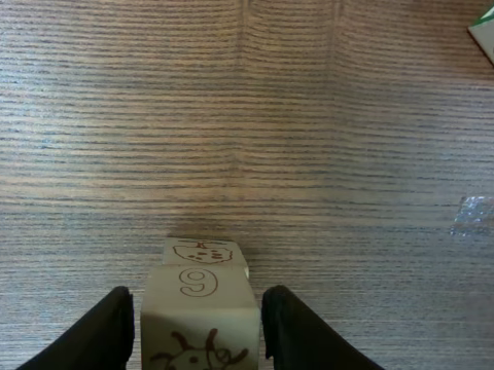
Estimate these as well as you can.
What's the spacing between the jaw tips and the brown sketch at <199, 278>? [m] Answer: around 0.008 metres
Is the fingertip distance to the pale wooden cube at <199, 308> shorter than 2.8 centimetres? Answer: yes
